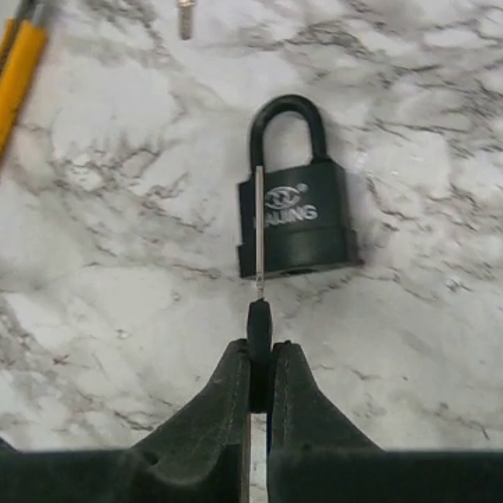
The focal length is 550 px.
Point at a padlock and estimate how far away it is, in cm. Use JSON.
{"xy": [310, 236], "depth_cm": 24.5}
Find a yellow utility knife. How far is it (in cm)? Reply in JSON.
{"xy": [9, 73], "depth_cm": 35.1}
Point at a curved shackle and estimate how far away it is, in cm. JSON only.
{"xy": [284, 103], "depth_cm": 26.6}
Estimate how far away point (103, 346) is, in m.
0.336
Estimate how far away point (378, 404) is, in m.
0.260
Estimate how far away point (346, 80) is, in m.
0.267
